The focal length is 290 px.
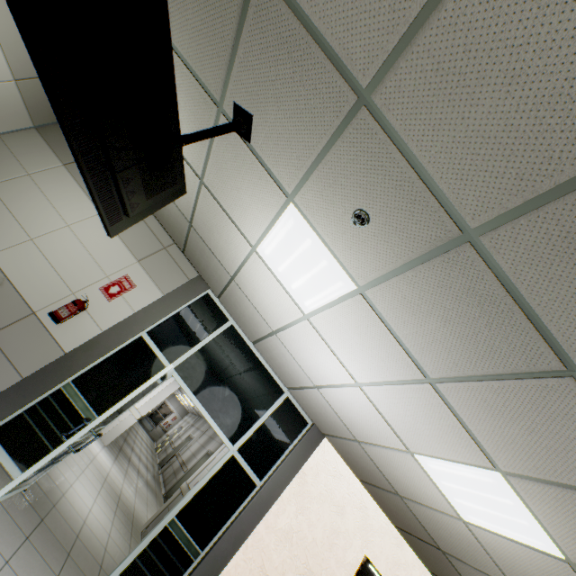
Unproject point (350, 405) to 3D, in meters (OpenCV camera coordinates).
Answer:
(0.82, 1.54, 3.77)

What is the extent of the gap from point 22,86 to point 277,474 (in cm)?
688

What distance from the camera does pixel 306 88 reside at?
73.6 inches

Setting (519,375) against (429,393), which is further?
(429,393)

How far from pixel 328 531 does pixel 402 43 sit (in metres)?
6.00

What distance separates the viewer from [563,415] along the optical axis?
1.84 meters

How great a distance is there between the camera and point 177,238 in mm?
4852

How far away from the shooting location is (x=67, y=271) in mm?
4273

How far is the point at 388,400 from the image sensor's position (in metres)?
3.11

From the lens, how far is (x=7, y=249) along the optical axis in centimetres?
405

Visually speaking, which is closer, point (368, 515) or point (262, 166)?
point (262, 166)

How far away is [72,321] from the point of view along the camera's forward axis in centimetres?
410

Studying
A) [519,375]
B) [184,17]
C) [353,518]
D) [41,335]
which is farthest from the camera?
[353,518]

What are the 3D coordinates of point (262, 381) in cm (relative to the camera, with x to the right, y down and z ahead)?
(-44, 162, 500)

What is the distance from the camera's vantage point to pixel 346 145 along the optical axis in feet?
6.18

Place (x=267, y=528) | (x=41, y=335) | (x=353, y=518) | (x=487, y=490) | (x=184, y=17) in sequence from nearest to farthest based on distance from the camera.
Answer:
(x=184, y=17) → (x=487, y=490) → (x=41, y=335) → (x=267, y=528) → (x=353, y=518)

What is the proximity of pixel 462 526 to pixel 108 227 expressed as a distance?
5.01 meters

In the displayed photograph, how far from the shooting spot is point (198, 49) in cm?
232

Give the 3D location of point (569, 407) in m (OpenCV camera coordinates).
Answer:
(1.75, 0.74, 1.79)

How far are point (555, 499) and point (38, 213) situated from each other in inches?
269

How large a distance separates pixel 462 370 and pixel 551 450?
0.76 meters

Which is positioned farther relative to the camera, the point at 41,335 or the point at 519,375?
the point at 41,335

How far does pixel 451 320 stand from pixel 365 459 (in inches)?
130
